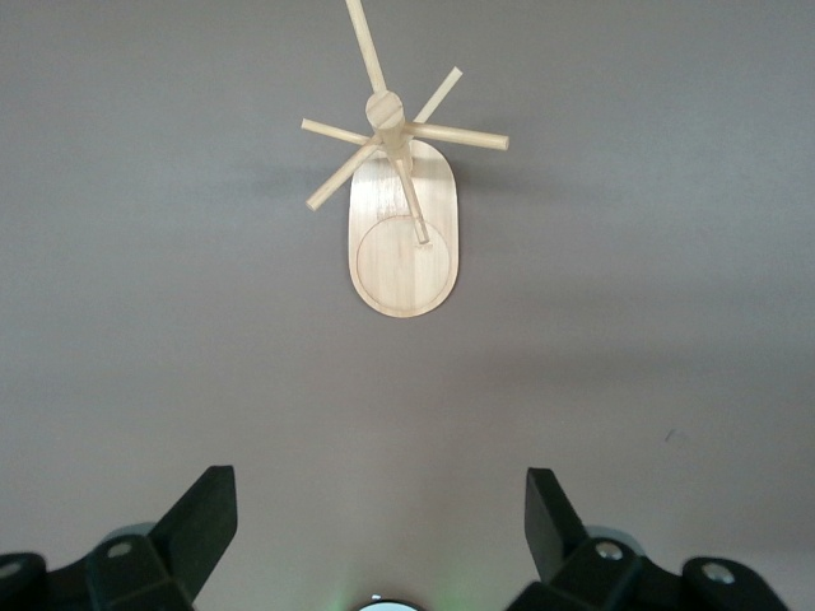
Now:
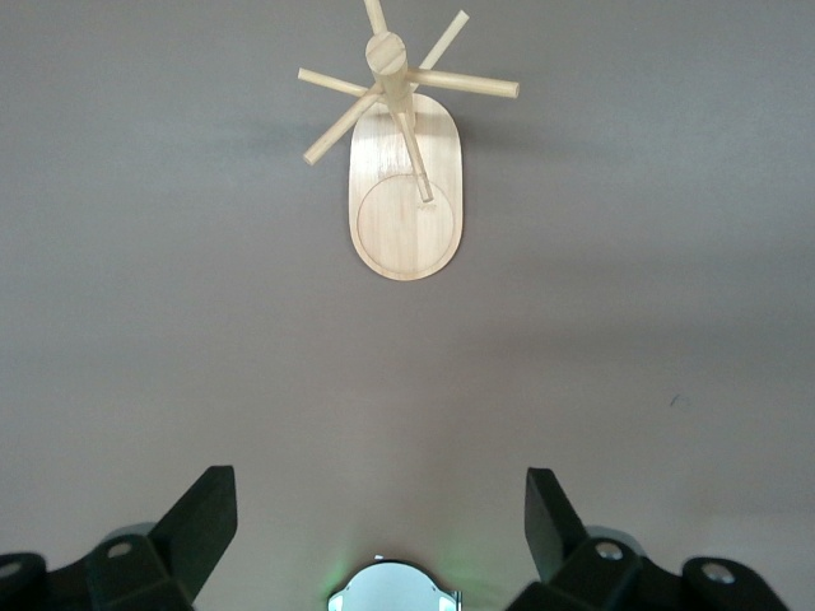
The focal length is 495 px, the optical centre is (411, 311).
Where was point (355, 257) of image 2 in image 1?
[354, 295]
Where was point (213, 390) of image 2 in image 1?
[212, 425]
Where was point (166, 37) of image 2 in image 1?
[177, 87]
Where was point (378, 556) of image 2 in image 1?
[376, 596]
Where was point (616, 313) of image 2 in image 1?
[610, 349]
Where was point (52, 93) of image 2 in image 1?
[67, 139]
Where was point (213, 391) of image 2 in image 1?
[212, 426]
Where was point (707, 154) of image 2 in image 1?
[692, 196]
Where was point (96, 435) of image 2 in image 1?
[93, 471]
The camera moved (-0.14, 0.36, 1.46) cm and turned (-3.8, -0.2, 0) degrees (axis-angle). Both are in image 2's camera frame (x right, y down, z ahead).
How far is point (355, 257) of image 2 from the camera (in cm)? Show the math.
In image 1: (354, 295)
Lens distortion: small
Corrected for the turn = (354, 295) rotated by (3.8, 0.2, 0) degrees = (356, 262)
Parallax in y = 262 - 257 = 5 px, too small to triangulate
Depth by eye ~ 61.9 cm
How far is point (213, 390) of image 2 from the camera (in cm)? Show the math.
In image 1: (212, 425)
Lens distortion: small
Corrected for the turn = (212, 425) rotated by (3.8, 0.2, 0) degrees = (217, 391)
Parallax in x = 217 - 213 = 4 px, too small to triangulate
Depth by eye ~ 66.3 cm
